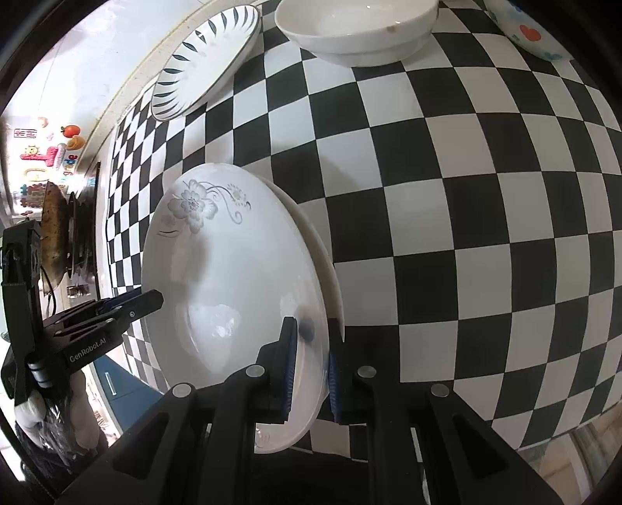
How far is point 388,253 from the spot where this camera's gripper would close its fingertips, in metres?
0.063

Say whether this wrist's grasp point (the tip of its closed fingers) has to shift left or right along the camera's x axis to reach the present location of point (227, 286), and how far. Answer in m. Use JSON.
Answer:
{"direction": "left", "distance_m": 0.060}

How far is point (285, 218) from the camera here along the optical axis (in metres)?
0.108

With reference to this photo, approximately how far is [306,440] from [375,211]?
19.5cm

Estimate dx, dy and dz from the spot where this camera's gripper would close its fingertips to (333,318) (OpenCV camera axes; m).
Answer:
(0.010, -0.012, -0.021)

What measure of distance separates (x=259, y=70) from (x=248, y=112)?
48 millimetres

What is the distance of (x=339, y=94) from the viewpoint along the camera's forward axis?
5.50 inches

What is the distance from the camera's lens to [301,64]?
14.9 cm

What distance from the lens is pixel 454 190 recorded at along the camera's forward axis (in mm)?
117

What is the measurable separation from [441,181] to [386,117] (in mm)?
54

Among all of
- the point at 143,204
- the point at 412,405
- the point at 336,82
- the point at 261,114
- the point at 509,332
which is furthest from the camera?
the point at 143,204

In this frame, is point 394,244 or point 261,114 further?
point 261,114

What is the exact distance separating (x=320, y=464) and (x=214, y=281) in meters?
0.191

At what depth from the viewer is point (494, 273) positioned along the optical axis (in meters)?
0.111

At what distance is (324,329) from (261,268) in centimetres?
6.4

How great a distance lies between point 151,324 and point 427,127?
11.07 inches

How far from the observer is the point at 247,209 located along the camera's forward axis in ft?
0.455

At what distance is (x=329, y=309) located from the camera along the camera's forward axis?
11.1 cm

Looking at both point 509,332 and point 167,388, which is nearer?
point 509,332

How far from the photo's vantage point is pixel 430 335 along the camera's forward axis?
0.425ft

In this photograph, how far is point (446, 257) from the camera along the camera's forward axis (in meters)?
0.123

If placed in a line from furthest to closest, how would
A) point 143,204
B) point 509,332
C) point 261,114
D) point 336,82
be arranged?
point 143,204
point 261,114
point 336,82
point 509,332

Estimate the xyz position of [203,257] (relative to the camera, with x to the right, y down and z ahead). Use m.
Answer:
(-0.082, -0.005, 0.174)

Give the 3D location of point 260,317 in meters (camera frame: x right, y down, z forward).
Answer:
(-0.032, 0.035, 0.151)

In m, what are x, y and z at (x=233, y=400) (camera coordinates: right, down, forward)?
(-0.023, 0.040, 0.061)

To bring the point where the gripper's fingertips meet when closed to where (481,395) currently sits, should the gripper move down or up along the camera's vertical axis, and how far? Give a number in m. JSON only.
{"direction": "down", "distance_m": 0.052}

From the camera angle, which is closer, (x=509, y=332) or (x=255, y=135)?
(x=509, y=332)
